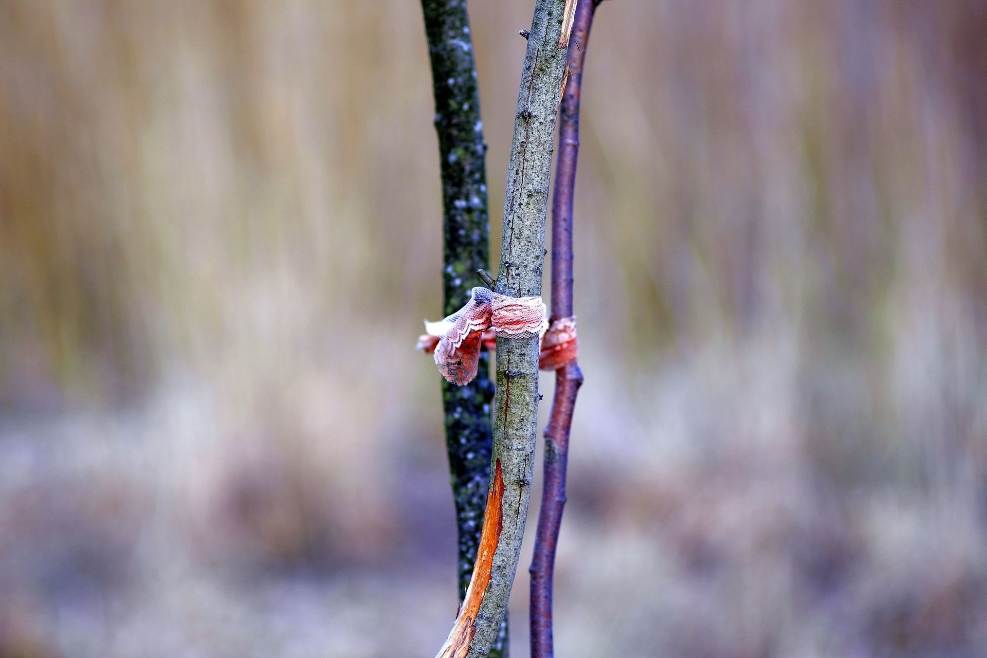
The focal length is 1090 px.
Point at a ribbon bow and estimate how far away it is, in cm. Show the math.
Location: (493, 326)
Edge pixels: (419, 340), (573, 326)
Apparent size = sqrt((573 - 419)^2 + (340 - 326)^2) = 155 px
Real size ≈ 7.5 cm
Distance from the camera = focal length * real size / apparent size = 1090 * 7.5 / 155 = 52.7 cm
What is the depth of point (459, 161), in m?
0.688
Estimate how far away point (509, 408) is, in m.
0.520
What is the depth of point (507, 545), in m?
0.520
